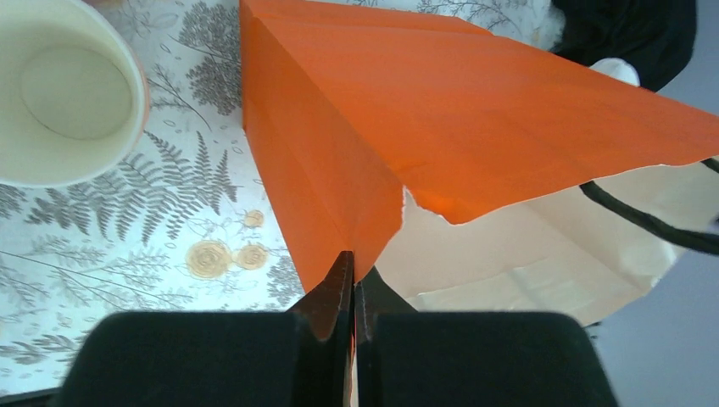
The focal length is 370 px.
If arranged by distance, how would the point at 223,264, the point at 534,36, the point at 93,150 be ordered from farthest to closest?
the point at 534,36 > the point at 223,264 > the point at 93,150

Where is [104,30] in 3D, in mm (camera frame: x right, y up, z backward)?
(-118, 81, -166)

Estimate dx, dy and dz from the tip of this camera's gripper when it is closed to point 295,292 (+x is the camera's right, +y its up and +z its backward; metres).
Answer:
(-0.070, -0.074, -0.249)

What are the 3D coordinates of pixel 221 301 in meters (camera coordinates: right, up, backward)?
(-0.140, -0.094, -0.364)

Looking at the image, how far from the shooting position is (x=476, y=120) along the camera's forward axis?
145 millimetres

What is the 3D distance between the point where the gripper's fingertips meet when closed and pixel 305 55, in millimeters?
103

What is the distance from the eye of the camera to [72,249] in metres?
0.297

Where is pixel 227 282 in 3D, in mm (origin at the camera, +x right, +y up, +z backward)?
(-133, -75, -362)

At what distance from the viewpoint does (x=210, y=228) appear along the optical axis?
0.343 meters

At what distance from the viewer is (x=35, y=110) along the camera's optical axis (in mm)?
236

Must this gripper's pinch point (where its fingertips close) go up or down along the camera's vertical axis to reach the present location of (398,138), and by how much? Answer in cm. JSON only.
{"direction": "up", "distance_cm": 4.2}

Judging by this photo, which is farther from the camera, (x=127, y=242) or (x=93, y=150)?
(x=127, y=242)

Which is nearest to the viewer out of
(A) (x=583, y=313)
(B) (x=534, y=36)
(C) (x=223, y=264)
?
(A) (x=583, y=313)

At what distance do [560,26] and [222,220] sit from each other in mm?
493

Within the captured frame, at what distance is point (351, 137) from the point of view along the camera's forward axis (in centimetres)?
12.9

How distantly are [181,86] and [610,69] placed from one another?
413 mm

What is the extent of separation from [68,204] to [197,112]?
4.93 inches

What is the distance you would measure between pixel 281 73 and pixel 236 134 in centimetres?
15.7

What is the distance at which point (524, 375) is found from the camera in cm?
3.0

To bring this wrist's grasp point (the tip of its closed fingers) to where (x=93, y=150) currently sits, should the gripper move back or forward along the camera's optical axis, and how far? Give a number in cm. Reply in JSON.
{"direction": "forward", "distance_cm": 7.7}

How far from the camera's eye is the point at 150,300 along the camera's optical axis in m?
0.333

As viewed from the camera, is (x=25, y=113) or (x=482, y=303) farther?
(x=482, y=303)

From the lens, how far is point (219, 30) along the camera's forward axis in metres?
0.308

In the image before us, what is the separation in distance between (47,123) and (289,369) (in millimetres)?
299

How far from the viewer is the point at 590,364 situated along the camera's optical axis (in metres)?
0.031

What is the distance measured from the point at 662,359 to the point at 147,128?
0.844 meters

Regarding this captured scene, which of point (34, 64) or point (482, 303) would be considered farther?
point (482, 303)
